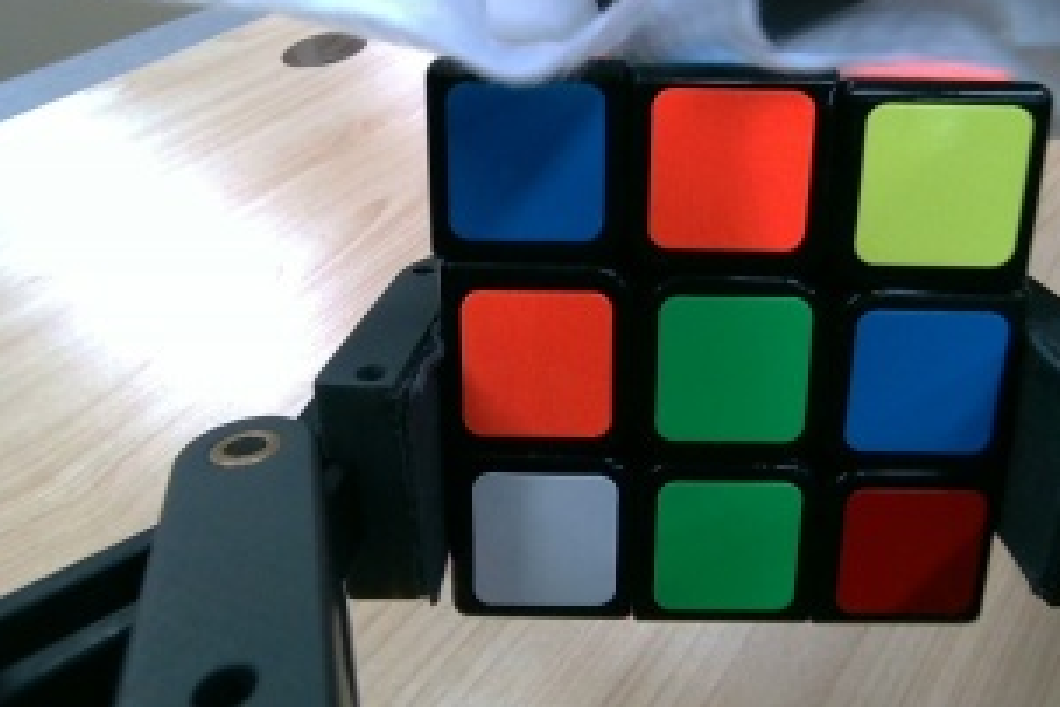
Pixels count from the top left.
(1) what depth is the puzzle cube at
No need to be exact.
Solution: 3in
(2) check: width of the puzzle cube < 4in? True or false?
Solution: True
